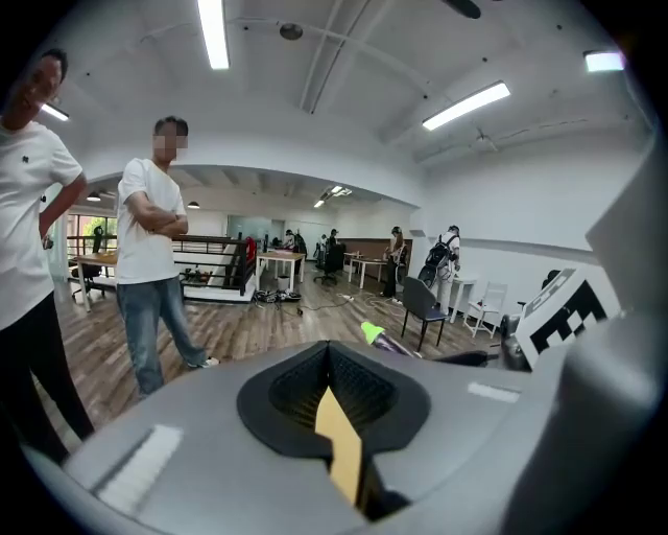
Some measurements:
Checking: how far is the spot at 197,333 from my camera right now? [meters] 1.314 m
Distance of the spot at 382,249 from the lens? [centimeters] 457.5 cm
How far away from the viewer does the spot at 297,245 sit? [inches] 171.3 in
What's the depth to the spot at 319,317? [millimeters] 2183 mm
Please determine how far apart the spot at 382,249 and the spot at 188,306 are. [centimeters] 468.0 cm
